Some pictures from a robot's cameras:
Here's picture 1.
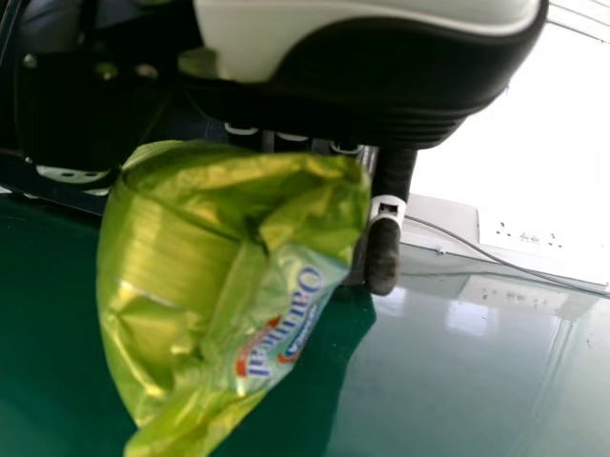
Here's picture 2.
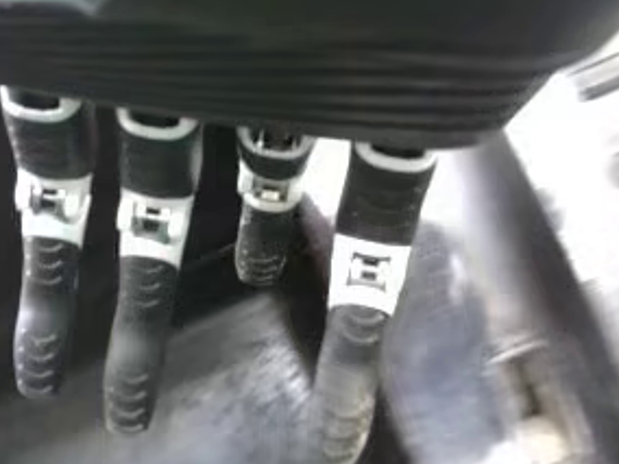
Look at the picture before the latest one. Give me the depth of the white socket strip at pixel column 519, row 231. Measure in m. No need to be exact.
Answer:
0.62 m
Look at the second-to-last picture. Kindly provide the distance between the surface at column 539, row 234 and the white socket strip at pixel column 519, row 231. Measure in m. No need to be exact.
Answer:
0.05 m
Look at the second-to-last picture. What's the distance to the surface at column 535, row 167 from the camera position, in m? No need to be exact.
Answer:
0.70 m
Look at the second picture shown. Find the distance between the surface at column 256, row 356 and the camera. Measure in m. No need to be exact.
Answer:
0.48 m
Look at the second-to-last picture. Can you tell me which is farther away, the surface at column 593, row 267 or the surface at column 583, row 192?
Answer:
The surface at column 583, row 192
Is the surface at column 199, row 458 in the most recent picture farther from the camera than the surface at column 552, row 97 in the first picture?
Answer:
No
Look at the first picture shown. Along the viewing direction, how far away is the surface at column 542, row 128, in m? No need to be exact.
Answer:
0.70 m
